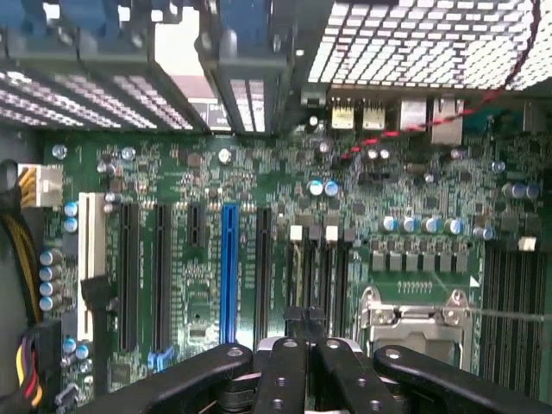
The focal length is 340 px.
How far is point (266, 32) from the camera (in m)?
0.094
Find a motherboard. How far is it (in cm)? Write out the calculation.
Position in the image: (213, 232)
Opposite edges: (42, 268), (484, 257)
Apparent size = √((484 - 42)² + (268 - 257)²) = 442 px
Actual size ≈ 27.2 cm
Depth = focal length × actual size / apparent size = 340 × 27.2 / 442 = 20.9 cm
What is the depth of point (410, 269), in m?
0.206
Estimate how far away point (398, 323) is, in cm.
20.8
